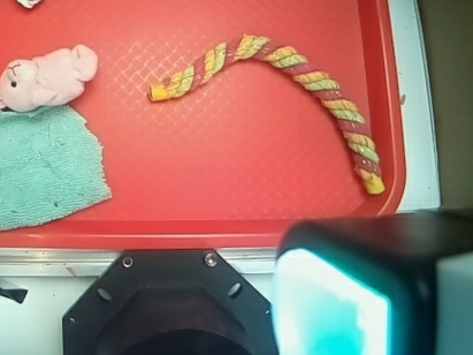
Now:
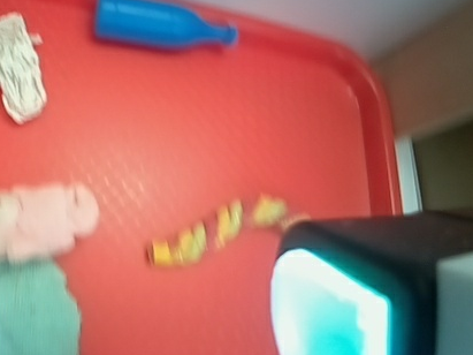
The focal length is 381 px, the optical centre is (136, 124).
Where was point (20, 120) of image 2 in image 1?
[28, 5]
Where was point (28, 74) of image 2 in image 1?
out of view
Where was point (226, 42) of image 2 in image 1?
out of view
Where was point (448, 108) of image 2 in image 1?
out of view
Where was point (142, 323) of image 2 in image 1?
[151, 148]
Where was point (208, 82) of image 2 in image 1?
out of view
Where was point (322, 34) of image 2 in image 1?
out of view
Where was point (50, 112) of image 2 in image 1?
out of view
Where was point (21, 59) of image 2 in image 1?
out of view
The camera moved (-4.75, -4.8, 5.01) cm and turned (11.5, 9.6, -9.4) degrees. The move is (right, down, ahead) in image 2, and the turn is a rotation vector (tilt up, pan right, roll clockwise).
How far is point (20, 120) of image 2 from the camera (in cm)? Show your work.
Same point in image 1: (28, 5)
Lens distortion: small
Without the rotation = (28, 5) rotated by (-11.5, -9.6, 9.4) degrees = (-22, 59)
Disparity in y = 59 − 120 = -61 px
Pixels from centre = 59 − 124 = -65 px
Depth = (focal length × move down − pixels from centre × move ahead) / disparity = (381 × (-4.8) − (-65) × 5.01) / (-61) = (-1828.8 − (-325.65)) / (-61) = -1503.15 / (-61) = 24.6 cm
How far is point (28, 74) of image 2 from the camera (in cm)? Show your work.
Same point in image 1: out of view, so can't triangulate
Depth ≈ 23.7 cm
